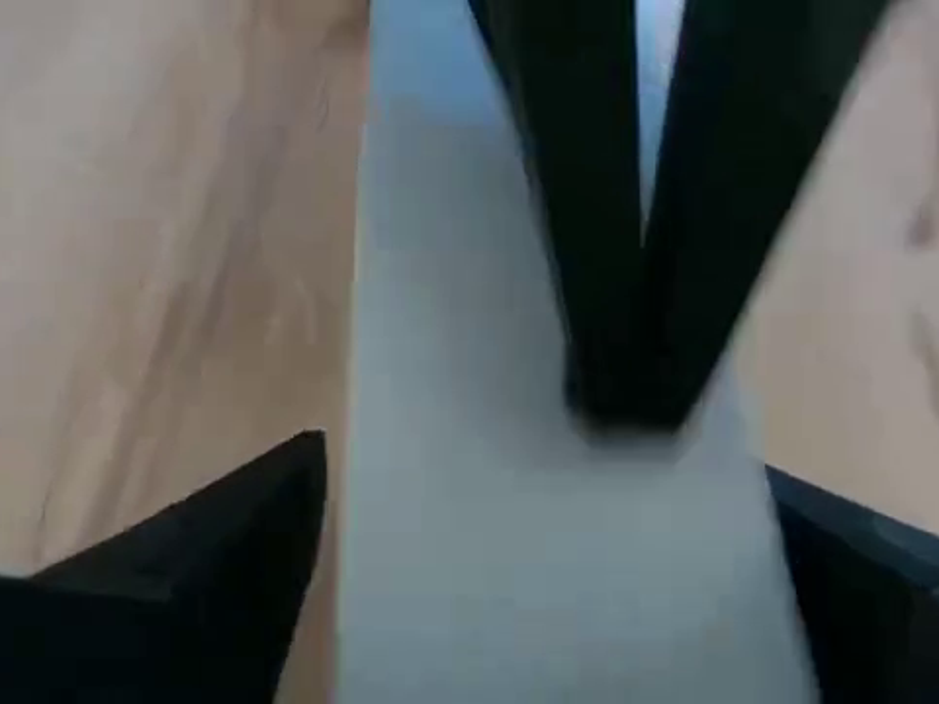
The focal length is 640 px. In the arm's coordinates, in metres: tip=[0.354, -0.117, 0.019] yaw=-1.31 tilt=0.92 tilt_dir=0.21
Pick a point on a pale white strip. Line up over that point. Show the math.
Pale white strip: pixel (538, 528)
Going straight down, the gripper lands at: (468, 513)
Gap right in the image: about 0.001 m
Gap up in the image: about -0.019 m
Image right, in the arm's axes = (cos(yaw), sin(yaw)) = (cos(-1.31), sin(-1.31)) = (0.258, -0.966)
Image up, in the arm's axes = (-sin(yaw), cos(yaw)) = (0.966, 0.258)
Move = gap right * image right + gap up * image up = 0.001 * (0.258, -0.966) + (-0.019) * (0.966, 0.258) = (-0.018, -0.006) m
New position = tip + move = (0.354, -0.117) + (-0.018, -0.006) = (0.336, -0.123) m
Distance to move = sqrt((-0.018)^2 + (-0.006)^2) = 0.019 m
Lined up already (within 0.02 m)? 0.019 < 0.02, so yes
